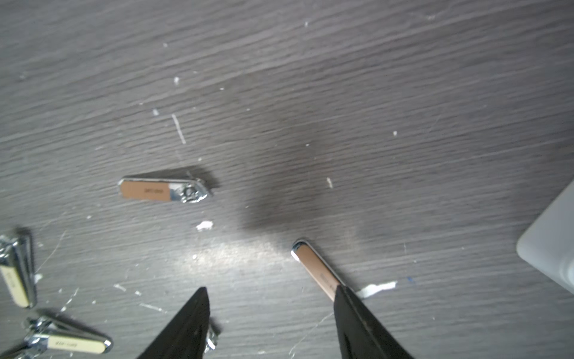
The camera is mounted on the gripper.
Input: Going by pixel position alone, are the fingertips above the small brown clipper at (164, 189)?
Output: No.
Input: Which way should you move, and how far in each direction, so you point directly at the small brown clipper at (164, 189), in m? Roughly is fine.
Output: Left 0.07 m, up 0.03 m.
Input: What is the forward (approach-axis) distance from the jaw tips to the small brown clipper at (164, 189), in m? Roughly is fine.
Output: 0.05 m.
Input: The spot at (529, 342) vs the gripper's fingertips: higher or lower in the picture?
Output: Lower.
